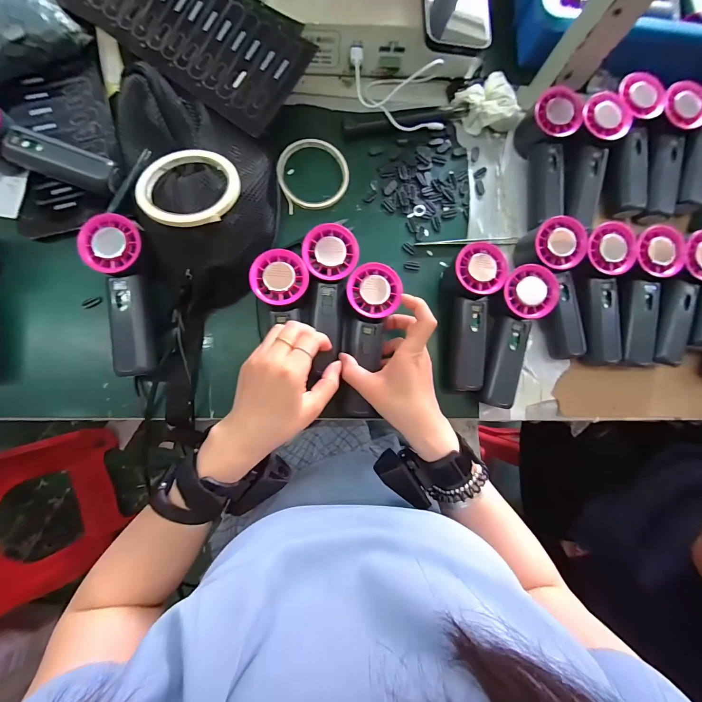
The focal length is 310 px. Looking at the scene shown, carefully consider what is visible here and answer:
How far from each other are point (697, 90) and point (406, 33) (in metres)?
0.357

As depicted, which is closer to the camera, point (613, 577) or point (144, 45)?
point (144, 45)

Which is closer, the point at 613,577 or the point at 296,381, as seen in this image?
the point at 296,381

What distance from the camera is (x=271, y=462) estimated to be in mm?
308

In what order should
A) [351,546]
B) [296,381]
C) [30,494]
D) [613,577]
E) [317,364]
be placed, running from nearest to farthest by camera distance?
[351,546] < [296,381] < [317,364] < [613,577] < [30,494]

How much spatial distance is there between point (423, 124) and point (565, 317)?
292 mm

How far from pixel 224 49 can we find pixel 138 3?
0.110m

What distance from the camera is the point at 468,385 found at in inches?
13.62

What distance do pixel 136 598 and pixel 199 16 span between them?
0.581 meters

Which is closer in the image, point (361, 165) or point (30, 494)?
point (361, 165)

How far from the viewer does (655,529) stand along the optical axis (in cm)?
45.6

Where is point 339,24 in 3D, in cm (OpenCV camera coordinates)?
(-1.3, -36.8, 35.5)

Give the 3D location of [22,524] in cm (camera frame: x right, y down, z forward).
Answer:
(-95.1, 50.3, 91.1)

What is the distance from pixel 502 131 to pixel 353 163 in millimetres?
200

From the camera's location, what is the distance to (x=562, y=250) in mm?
344

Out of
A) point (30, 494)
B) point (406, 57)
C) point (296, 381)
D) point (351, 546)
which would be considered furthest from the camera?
point (30, 494)

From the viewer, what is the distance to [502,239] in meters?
0.398

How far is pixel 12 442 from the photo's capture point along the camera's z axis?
896 millimetres

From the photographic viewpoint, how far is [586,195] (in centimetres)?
37.9

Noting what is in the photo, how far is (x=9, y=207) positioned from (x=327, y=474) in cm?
46.6

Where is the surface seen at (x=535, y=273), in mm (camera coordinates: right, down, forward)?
(198, -83, 338)

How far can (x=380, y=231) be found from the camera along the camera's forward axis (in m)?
0.389

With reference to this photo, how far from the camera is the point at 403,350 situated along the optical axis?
30.1 centimetres
